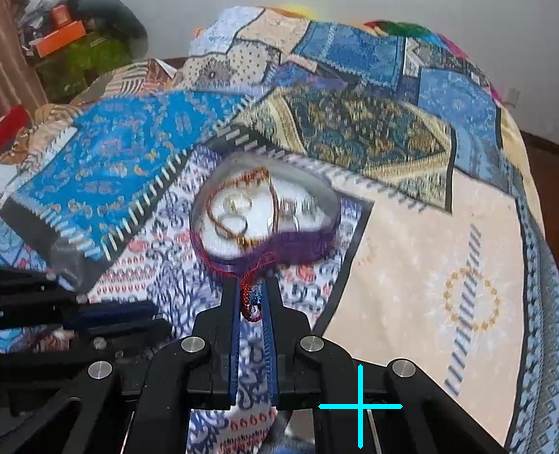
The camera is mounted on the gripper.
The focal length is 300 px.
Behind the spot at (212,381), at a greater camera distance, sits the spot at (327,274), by 12.5 cm.
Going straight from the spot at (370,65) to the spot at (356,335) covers 63.5 cm.
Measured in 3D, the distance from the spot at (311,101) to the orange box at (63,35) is 148.9 cm.
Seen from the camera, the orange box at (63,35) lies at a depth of 93.2 cm.
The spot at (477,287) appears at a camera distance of 19.2 cm.
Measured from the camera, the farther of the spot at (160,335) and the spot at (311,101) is the spot at (311,101).
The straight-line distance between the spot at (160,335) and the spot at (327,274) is 11.0 cm.
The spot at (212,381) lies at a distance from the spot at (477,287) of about 21.3 cm.
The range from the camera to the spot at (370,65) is 59.3 cm.
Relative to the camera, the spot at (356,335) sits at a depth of 16.1 cm.
